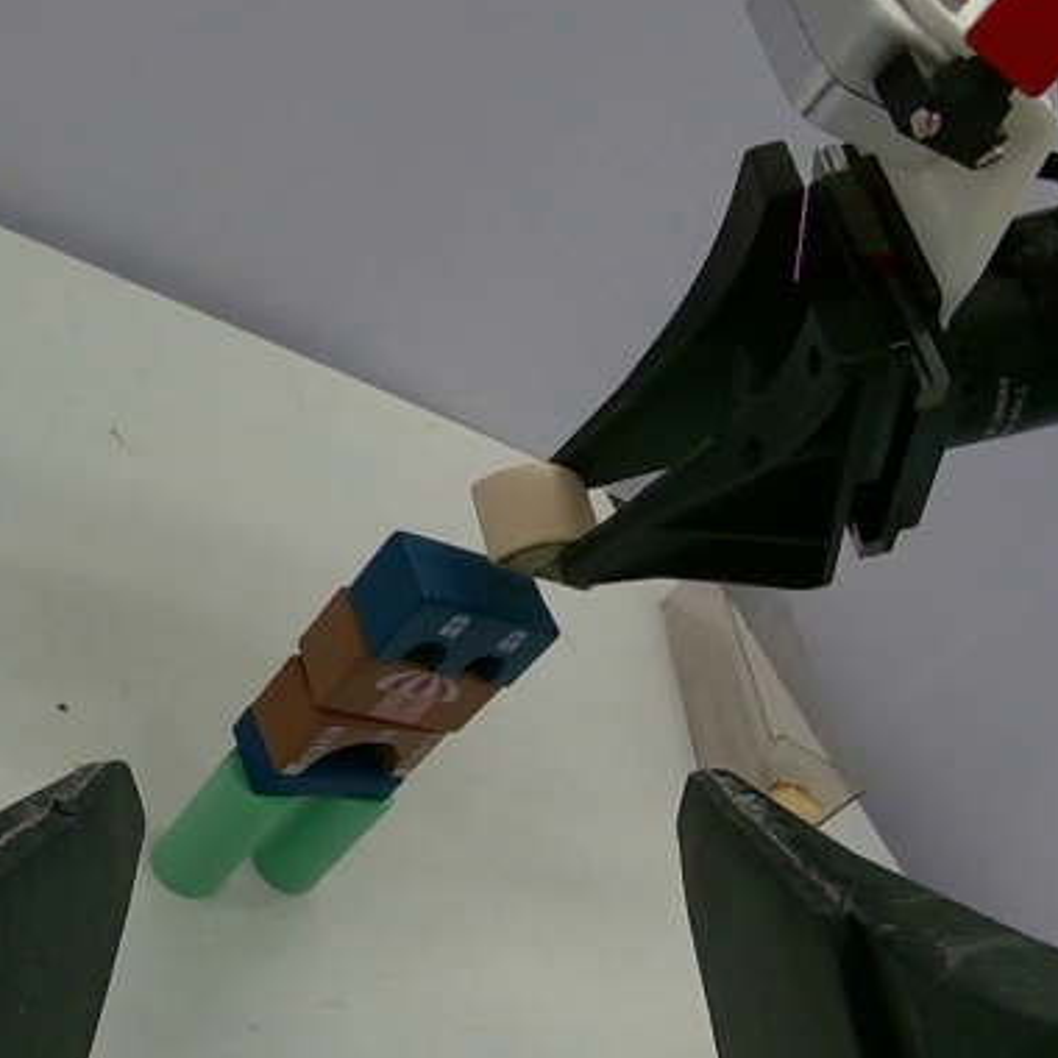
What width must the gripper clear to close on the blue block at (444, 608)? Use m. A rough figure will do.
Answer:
Around 0.04 m.
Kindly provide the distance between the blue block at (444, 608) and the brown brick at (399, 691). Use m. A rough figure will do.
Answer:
Around 0.04 m.
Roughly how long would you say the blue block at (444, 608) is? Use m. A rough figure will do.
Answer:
Around 0.07 m.
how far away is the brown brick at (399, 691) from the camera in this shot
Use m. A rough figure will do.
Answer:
Around 0.35 m.
